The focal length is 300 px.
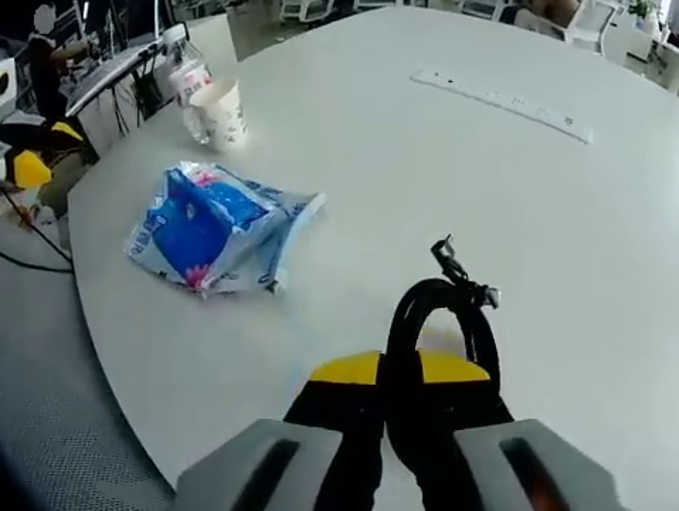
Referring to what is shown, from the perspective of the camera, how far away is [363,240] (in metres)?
0.250

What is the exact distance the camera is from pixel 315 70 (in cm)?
47.4

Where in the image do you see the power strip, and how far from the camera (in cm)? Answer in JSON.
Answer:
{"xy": [501, 105], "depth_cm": 33.7}

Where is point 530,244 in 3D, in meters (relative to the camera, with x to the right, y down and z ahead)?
(0.161, -0.005, 0.218)

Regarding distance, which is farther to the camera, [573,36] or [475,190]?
[573,36]

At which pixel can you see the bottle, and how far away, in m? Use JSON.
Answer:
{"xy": [186, 71], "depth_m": 0.293}

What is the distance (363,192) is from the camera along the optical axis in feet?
0.920

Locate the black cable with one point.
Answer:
(442,322)

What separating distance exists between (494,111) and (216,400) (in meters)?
0.448

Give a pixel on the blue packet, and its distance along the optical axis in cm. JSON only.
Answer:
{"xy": [214, 230], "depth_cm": 24.3}

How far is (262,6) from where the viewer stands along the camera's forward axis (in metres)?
3.331

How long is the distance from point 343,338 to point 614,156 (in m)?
0.400

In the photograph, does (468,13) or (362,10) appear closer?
(468,13)

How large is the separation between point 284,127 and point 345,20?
2.062 feet

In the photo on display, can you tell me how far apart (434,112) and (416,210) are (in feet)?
0.570

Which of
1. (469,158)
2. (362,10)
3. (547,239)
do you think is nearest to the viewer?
(547,239)

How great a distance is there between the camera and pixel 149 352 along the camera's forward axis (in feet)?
0.725

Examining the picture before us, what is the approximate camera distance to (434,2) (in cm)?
271.2

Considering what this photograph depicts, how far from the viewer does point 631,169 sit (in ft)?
0.777

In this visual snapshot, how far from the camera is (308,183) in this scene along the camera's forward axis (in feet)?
0.984

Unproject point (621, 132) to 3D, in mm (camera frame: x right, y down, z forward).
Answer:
(428, -178, 278)
